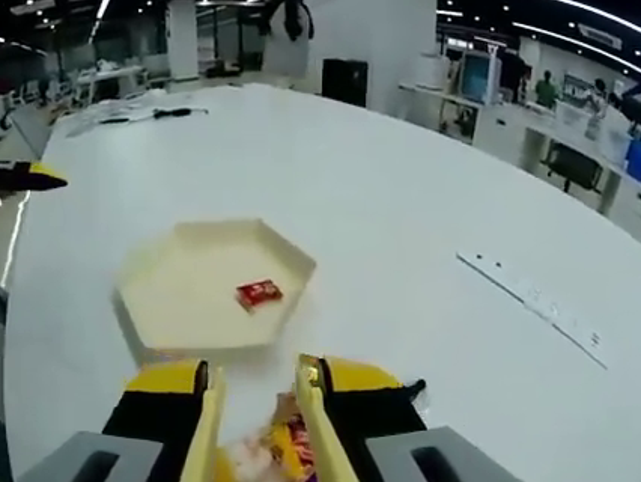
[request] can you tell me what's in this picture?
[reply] a yellow and black gripper is over a big white table with a pale many-sided tray, some colourful wrapped items and a thin white strip, with an office-like room and a few people in the background.
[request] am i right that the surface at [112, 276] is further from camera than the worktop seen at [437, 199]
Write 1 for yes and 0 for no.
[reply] 0
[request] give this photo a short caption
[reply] a robot gripper reaches over a white table near a shallow tray with a red wrapped item in it.
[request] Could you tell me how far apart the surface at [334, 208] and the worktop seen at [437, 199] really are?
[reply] around 21.7 centimeters
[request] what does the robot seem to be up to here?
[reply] it looks like it's picking up small wrapped items, maybe to put them in the pale tray.
